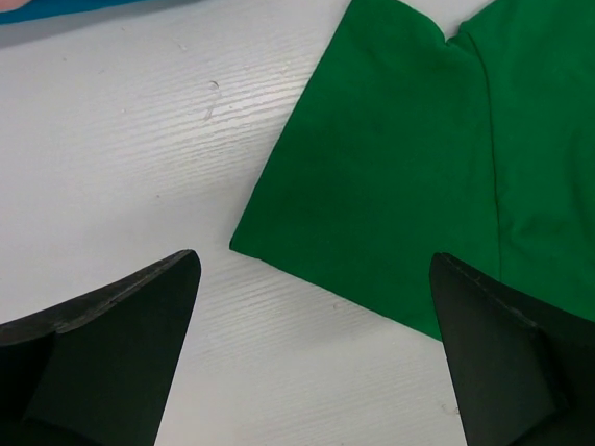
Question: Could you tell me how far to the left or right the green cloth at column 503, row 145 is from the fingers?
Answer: 4.5 in to the right.

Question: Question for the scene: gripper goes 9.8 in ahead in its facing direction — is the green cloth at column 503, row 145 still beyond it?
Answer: No.

